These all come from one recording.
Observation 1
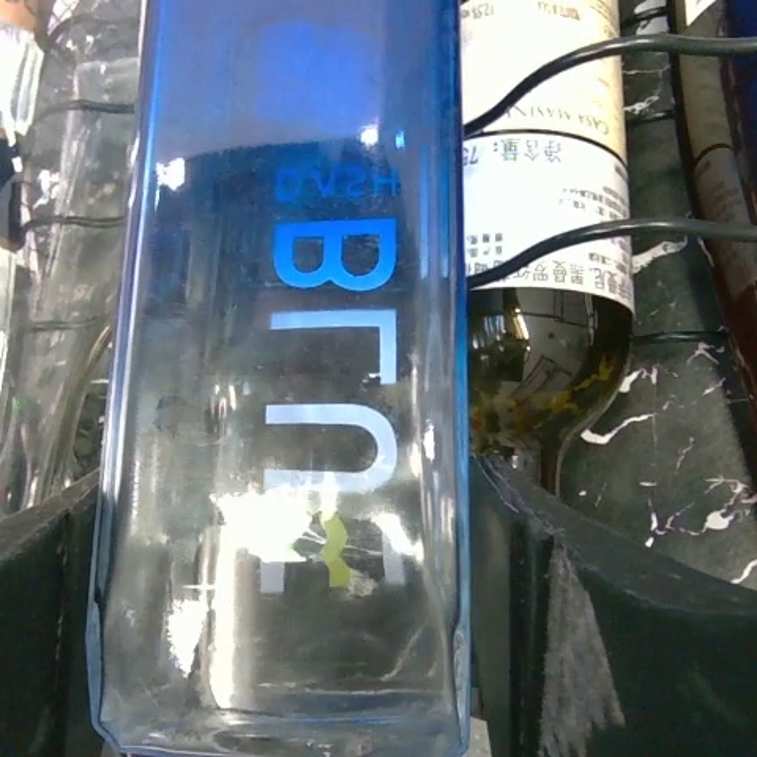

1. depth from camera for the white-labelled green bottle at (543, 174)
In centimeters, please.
approximately 18.8 cm
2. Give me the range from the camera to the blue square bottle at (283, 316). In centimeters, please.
approximately 11.2 cm
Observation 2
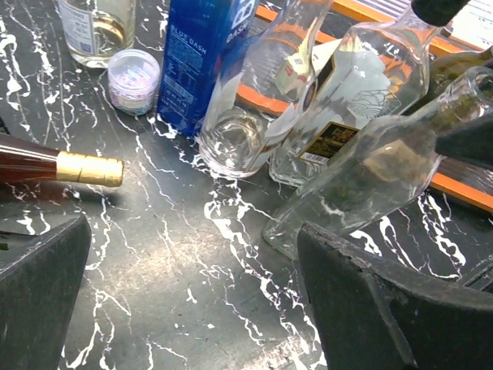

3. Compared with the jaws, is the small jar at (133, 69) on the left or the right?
left
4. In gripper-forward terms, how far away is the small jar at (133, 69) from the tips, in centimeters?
approximately 27.4 cm
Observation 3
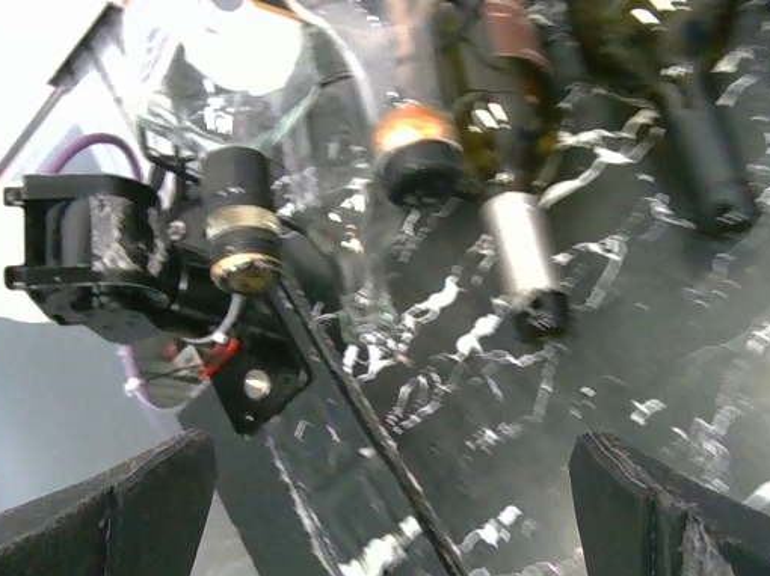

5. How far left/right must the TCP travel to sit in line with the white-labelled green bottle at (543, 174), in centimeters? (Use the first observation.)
6.4 cm right
